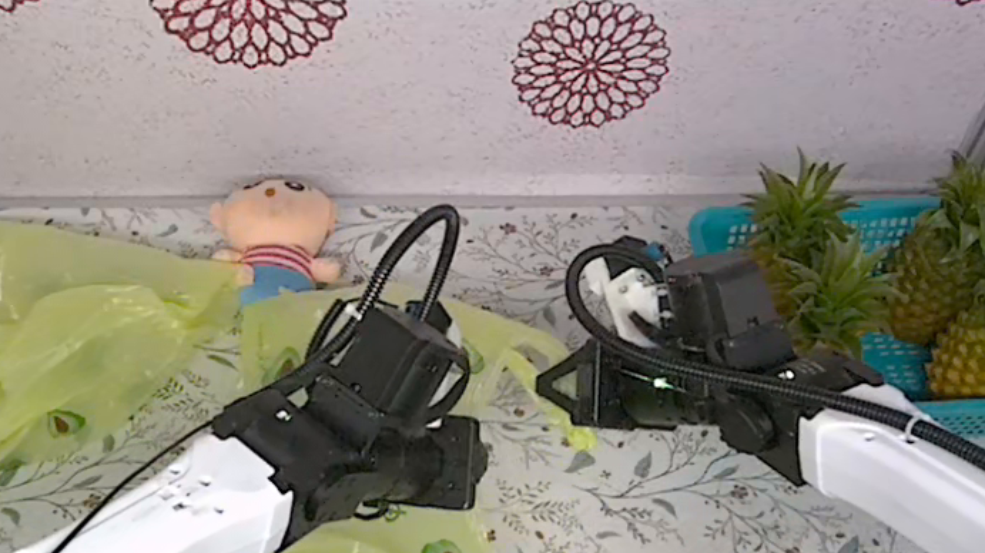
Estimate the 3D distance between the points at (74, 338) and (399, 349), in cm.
43.8
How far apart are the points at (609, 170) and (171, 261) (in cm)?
53.0
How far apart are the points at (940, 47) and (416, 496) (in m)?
0.796
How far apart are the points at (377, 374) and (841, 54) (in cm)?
76.2
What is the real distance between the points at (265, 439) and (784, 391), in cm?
31.3
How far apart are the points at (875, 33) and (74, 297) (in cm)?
86.4
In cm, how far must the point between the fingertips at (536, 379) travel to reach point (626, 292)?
11.1
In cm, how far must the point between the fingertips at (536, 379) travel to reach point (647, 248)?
14.5
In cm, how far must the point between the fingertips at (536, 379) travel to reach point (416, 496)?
18.6
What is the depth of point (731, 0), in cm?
108.3
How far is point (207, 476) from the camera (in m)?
0.560
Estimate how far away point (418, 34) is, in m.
1.120
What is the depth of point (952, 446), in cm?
56.9
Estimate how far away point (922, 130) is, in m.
1.215
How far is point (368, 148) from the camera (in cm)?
123.5
